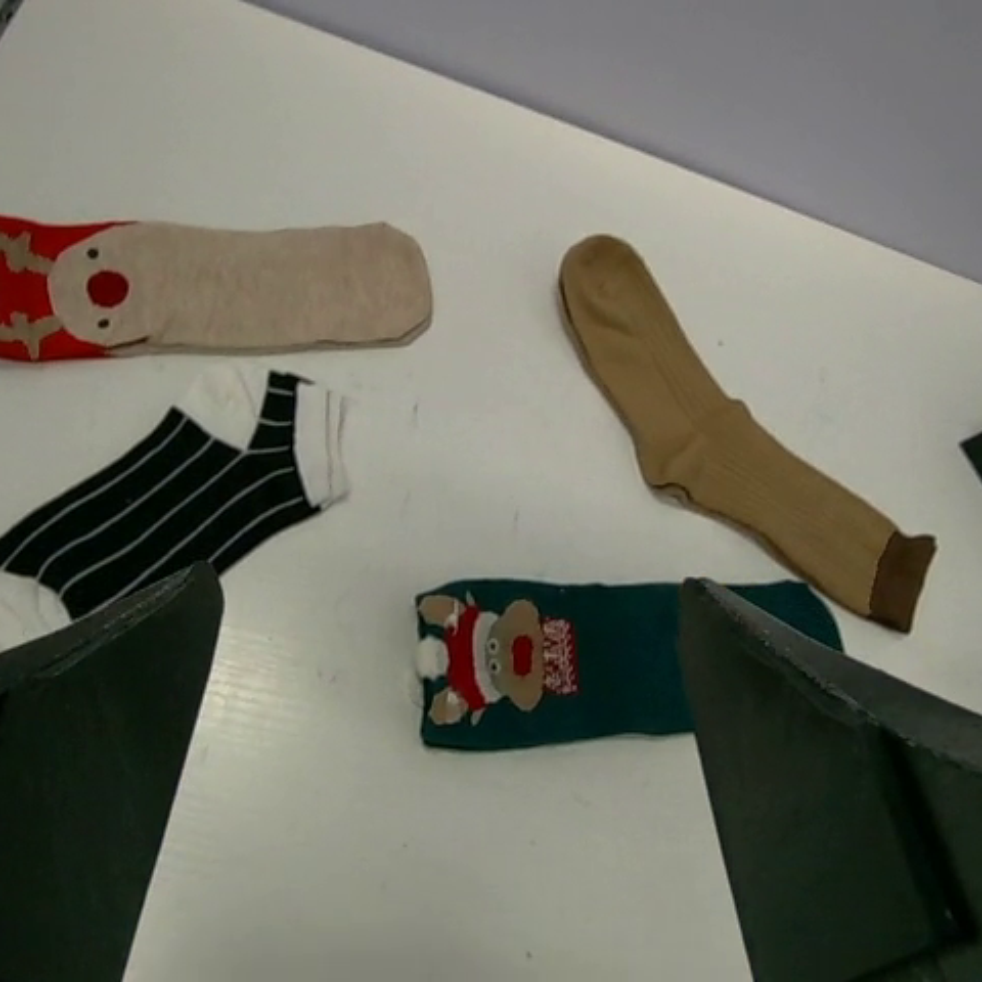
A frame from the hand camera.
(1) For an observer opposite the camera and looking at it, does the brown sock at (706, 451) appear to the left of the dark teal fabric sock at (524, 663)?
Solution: yes
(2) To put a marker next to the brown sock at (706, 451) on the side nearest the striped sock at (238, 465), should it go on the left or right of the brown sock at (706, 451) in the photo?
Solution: left
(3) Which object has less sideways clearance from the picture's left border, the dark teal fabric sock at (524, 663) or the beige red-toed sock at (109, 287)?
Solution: the beige red-toed sock
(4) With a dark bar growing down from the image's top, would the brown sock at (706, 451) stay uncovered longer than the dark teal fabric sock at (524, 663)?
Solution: no
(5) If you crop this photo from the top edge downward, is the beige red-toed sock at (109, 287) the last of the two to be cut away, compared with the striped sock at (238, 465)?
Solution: no
